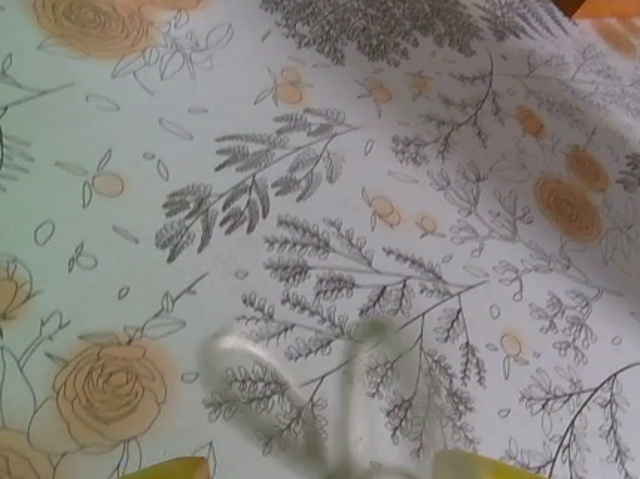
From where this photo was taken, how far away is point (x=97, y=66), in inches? The camera is 7.9 in from point (x=97, y=66).
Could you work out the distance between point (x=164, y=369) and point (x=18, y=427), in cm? I get 3.7 cm.
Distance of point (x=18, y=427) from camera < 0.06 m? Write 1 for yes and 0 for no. 0
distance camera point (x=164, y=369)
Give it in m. Looks like 0.151 m.
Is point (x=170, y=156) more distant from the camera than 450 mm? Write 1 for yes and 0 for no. 0
